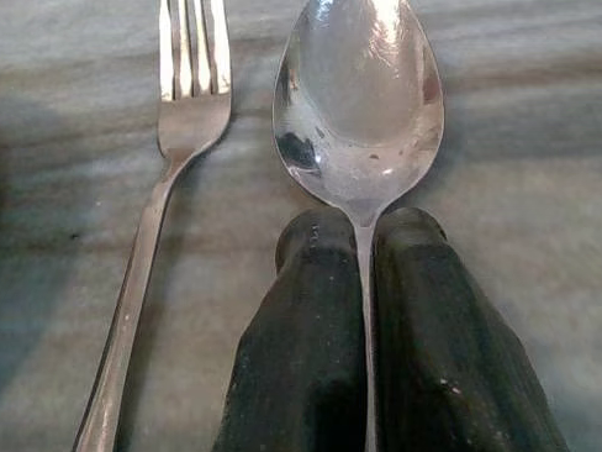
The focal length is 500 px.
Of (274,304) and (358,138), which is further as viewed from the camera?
(358,138)

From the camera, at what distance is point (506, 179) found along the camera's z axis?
10.7 centimetres

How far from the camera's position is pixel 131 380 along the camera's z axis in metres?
0.100

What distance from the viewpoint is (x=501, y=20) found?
13.8 cm

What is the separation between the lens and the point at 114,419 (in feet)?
0.310

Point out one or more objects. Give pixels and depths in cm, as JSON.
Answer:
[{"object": "fork", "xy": [168, 158], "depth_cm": 13.3}, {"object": "spoon", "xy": [359, 78], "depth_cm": 11.9}]

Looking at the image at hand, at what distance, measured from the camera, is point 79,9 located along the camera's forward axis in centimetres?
20.7

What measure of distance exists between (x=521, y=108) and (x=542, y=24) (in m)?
0.035

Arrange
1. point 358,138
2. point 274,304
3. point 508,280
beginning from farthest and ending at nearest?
point 358,138 > point 508,280 > point 274,304

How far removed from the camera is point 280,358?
0.200ft

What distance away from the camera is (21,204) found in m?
0.139

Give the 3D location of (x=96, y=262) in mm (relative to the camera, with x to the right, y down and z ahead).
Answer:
(-48, 8, 120)

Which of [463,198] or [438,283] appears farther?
[463,198]

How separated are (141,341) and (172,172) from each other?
4.5cm

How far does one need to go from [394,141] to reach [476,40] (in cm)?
4.5

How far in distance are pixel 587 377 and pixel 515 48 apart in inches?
3.45

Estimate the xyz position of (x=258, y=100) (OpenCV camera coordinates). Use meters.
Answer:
(-0.012, -0.036, 0.141)

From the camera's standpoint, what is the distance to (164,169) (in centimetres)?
13.1
